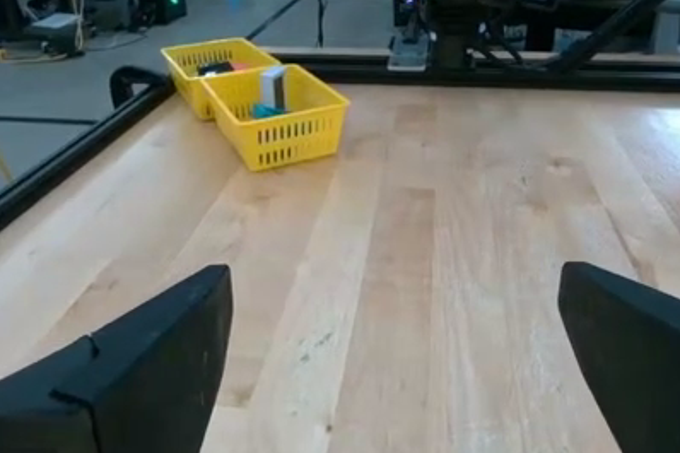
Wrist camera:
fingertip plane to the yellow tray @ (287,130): 0.403 meters
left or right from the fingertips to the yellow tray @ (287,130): left
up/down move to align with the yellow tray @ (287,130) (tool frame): down: 0.072 meters
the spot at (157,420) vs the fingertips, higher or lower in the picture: lower
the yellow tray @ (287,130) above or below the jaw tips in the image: above
